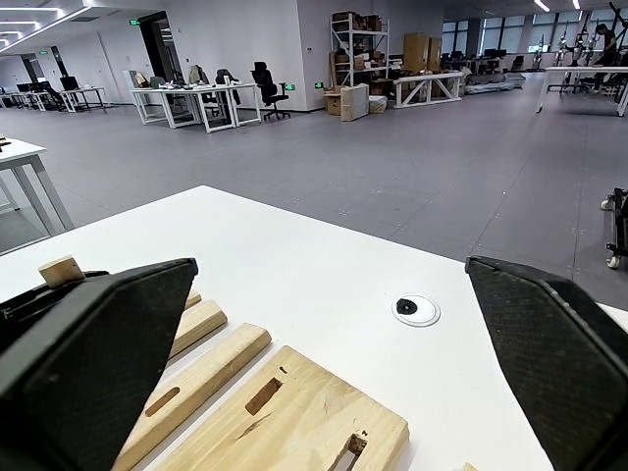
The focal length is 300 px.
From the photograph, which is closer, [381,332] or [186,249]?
[381,332]

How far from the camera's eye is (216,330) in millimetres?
374

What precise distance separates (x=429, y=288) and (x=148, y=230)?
22.89 inches

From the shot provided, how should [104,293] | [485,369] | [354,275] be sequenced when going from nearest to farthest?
[104,293] → [485,369] → [354,275]

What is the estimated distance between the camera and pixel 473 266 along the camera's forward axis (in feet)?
0.31

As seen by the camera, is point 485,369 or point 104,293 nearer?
point 104,293

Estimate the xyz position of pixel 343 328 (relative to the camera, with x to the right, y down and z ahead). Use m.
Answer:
(0.023, 0.094, 0.357)

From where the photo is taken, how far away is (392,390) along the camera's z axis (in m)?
0.29

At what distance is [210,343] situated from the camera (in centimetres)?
35.5

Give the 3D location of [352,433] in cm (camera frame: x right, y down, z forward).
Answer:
(2.1, 14.2, 23.1)

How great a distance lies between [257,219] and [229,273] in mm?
190

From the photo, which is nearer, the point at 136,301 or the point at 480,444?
the point at 136,301

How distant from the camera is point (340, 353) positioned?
12.82 inches

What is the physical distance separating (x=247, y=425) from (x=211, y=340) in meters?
0.14

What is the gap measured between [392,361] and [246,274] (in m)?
0.26

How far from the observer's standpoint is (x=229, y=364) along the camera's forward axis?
303mm

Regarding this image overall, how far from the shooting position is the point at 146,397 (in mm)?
71

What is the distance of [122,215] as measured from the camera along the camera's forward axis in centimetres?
72.0

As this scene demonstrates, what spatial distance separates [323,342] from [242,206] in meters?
0.47

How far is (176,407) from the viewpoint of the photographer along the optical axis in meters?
0.27

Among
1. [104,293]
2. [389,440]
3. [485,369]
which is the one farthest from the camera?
[485,369]

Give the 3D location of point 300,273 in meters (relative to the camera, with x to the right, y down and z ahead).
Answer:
(-0.038, 0.036, 0.459)

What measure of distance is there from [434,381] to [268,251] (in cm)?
33.4
